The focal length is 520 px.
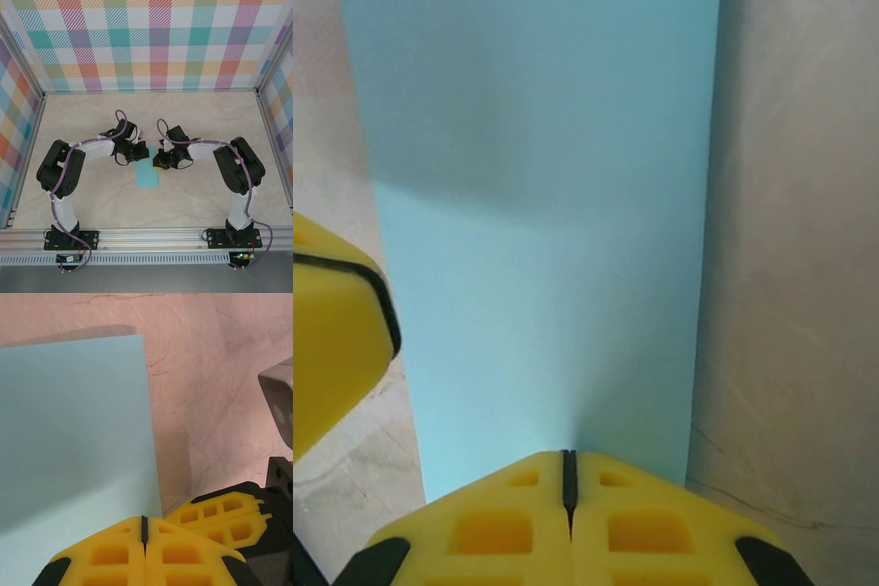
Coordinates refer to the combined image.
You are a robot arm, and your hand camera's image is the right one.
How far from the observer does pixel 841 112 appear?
2.23 inches

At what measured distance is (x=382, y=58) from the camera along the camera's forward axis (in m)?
0.11

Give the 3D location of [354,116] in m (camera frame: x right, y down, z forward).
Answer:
(-0.058, -0.044, 0.127)

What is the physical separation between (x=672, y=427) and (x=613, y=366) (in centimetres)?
1.4

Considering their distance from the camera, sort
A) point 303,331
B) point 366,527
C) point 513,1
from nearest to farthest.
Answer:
1. point 303,331
2. point 513,1
3. point 366,527

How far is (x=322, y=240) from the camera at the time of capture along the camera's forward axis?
73mm

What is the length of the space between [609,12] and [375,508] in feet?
0.71

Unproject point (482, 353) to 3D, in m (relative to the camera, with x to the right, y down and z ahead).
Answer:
(-0.024, 0.014, 0.118)

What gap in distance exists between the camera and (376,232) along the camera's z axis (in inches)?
5.43

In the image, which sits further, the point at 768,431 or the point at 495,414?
the point at 495,414

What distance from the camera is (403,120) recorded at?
0.11 meters

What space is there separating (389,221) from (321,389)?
74 millimetres

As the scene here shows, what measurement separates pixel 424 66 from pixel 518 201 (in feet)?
0.12

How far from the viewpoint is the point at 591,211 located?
0.271ft

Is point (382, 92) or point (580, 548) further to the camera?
point (382, 92)

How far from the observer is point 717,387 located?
0.08 metres

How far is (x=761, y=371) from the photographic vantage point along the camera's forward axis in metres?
0.07
